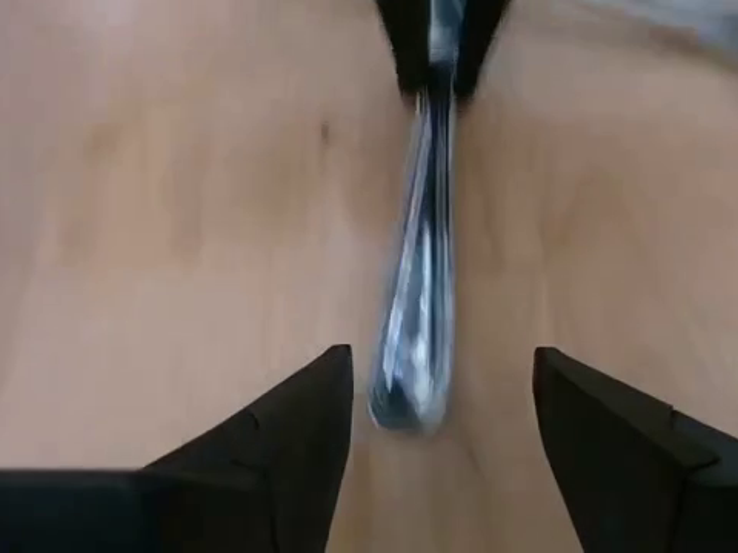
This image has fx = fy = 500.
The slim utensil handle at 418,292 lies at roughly 12.5cm from the camera.
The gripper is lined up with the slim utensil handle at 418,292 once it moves 0.7cm left and 1.0cm up.
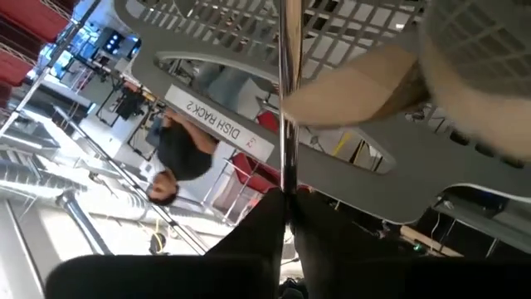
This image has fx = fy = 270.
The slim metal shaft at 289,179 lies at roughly 9.8cm from the camera.
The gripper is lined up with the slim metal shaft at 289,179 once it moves 0.2cm left and 1.2cm up.
